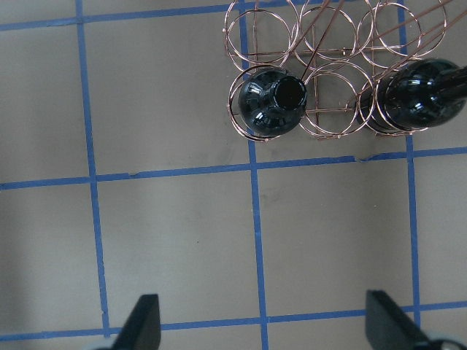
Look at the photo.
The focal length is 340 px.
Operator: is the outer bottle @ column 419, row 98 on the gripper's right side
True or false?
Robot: true
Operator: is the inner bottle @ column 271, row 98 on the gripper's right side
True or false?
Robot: true
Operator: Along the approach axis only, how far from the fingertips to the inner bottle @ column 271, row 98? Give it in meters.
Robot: 0.119 m
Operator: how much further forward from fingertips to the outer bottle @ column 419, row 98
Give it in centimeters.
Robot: 19.8 cm
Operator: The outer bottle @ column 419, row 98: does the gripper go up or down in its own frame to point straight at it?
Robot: up
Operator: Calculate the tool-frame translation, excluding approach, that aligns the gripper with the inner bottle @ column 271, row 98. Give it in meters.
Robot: 0.016 m right, 0.106 m up
